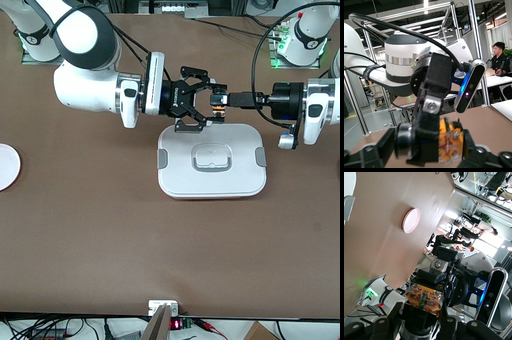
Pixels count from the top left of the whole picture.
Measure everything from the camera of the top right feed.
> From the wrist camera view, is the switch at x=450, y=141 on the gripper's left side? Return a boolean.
false
